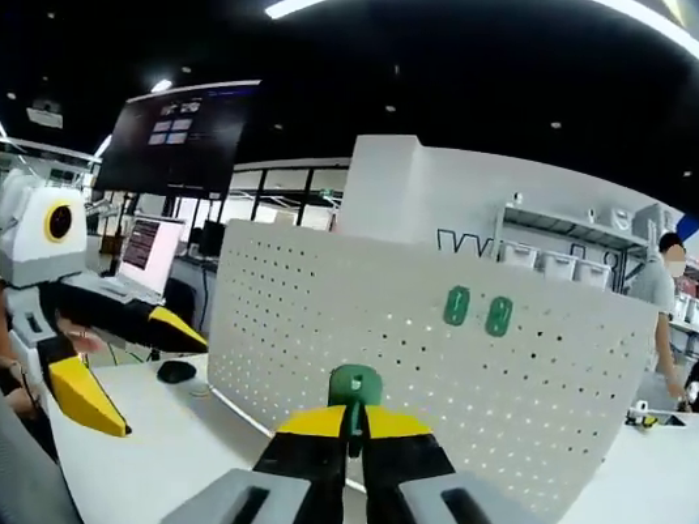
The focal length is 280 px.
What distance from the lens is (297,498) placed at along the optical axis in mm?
44

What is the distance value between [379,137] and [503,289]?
3095 millimetres

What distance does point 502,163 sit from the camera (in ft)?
8.203

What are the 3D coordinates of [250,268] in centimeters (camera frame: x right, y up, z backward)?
(-17.5, -1.0, -46.6)

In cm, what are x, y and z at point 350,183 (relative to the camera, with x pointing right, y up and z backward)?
(1.5, 89.2, -306.0)

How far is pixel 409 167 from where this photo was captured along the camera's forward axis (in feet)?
9.138

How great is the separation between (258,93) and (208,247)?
244.0 centimetres

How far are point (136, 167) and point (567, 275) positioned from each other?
8.571ft

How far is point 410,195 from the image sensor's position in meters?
2.798

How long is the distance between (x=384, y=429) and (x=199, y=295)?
2.640 m

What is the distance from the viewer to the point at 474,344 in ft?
0.916

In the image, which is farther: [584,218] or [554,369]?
[584,218]

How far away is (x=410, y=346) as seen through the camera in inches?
12.43

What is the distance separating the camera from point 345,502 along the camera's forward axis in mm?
288

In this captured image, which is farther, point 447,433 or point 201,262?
point 201,262

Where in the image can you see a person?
(669, 309)

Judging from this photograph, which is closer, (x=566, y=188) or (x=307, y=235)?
(x=307, y=235)

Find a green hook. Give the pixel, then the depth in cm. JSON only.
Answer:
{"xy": [353, 387], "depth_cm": 11.8}

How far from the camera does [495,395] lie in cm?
25.8
